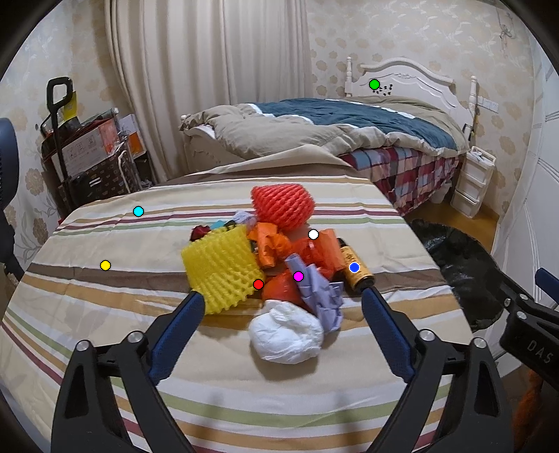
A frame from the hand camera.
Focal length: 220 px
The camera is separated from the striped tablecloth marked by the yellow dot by 23.6cm.
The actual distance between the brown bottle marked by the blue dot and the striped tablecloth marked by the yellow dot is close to 33.4cm.
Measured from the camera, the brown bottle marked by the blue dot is 19.7cm away.
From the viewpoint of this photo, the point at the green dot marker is 180.8cm away.
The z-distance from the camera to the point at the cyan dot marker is 34.6cm.
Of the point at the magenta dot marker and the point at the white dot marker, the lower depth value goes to the point at the magenta dot marker.
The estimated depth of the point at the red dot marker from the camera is 19.3cm.
